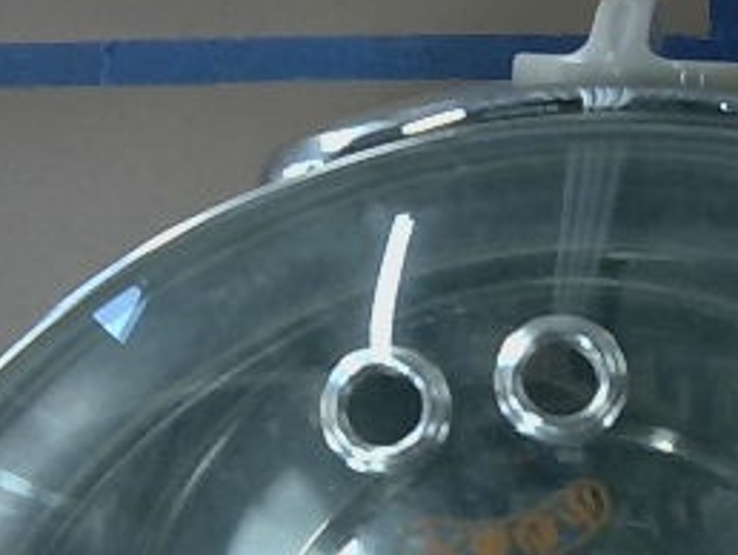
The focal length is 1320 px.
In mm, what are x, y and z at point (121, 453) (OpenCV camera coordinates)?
(-36, 26, 194)

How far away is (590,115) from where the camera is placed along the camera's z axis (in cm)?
17.5

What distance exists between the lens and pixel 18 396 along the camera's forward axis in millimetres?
180

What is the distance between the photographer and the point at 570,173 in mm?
178

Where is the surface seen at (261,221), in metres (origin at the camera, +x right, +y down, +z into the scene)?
(-0.014, -0.007, 0.178)

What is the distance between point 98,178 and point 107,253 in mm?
17

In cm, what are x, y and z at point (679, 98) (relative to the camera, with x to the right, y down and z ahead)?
(4.0, -2.3, 17.2)

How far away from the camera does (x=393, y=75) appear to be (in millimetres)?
307

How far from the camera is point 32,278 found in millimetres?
320

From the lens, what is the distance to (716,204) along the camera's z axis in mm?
177

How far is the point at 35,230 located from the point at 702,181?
187mm

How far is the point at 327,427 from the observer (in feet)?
0.69

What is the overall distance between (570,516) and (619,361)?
34 mm

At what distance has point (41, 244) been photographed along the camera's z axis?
0.32 metres

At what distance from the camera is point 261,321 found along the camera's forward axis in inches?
7.43
